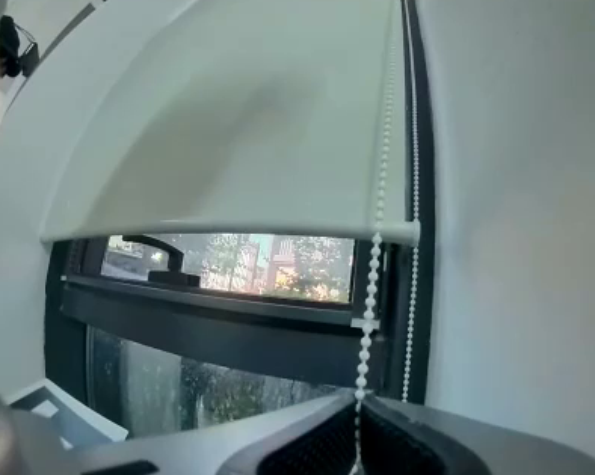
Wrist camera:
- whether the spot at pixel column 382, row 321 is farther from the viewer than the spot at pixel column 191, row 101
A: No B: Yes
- A
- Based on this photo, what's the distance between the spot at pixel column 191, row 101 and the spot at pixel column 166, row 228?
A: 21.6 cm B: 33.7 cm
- A
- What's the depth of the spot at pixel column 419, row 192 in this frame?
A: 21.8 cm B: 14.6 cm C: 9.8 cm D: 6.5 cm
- A
